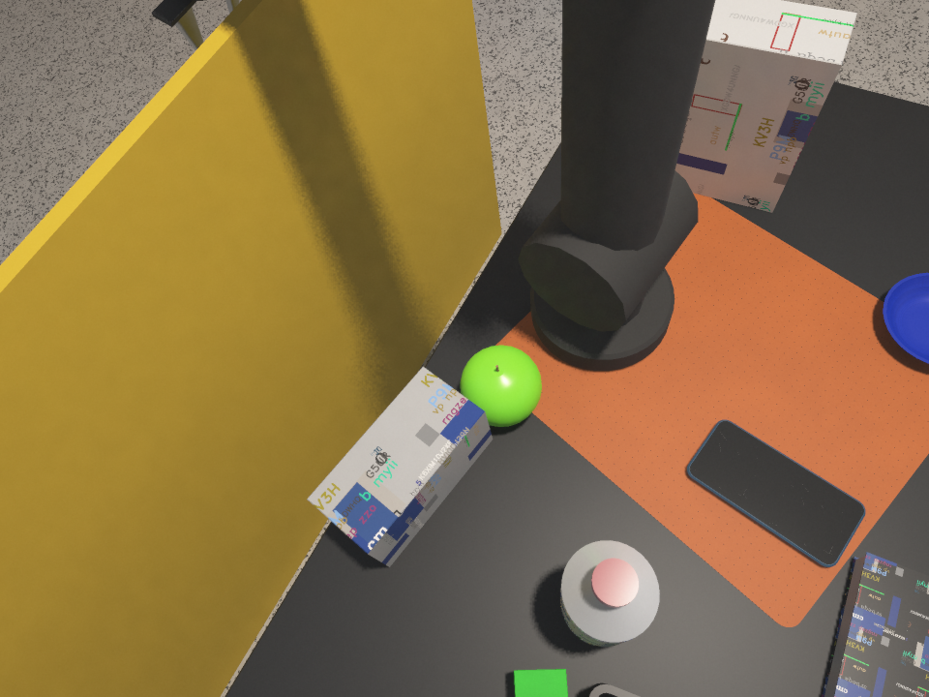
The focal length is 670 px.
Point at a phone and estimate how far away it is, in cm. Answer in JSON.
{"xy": [777, 493], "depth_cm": 59.3}
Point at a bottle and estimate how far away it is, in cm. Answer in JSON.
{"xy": [609, 593], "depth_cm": 43.4}
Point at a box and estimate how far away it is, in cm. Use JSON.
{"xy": [404, 467], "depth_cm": 57.1}
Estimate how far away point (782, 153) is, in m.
0.651
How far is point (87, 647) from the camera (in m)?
0.786
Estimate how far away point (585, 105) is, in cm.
40.8
